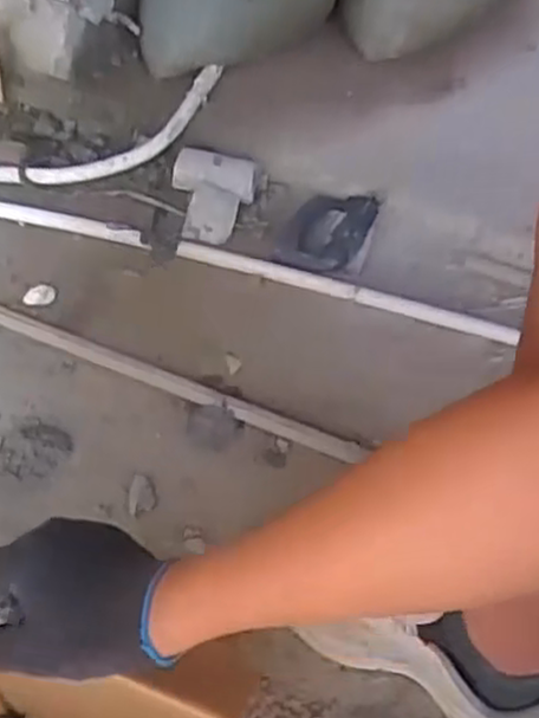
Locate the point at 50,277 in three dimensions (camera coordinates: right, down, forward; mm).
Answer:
(-263, -97, 1019)

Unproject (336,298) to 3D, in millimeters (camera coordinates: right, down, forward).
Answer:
(78, -71, 1025)

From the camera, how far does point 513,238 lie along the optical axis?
3.502 feet

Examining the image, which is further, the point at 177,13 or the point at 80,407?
the point at 177,13

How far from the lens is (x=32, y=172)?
1081 millimetres

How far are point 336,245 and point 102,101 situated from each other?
0.388 meters

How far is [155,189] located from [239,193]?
0.380 feet

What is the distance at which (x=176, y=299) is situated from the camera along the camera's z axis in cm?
100.6

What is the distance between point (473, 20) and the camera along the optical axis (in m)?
1.203

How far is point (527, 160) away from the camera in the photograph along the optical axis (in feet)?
4.181

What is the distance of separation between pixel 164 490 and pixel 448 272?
46.4cm

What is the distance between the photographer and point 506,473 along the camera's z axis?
400 mm

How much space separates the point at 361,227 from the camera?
1.030 meters

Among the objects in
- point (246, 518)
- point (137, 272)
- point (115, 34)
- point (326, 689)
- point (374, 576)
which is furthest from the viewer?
point (115, 34)

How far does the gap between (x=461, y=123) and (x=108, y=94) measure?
48.9 cm

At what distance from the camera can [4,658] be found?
1.627 feet

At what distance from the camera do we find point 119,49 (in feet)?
3.806

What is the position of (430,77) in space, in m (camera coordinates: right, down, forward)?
(0.218, -0.382, 1.197)

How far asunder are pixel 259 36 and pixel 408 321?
1.378 feet

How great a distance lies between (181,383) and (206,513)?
152mm

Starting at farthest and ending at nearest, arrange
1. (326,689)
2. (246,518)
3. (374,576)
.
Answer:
(246,518) > (326,689) > (374,576)

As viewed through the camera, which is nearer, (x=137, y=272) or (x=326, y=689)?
(x=326, y=689)
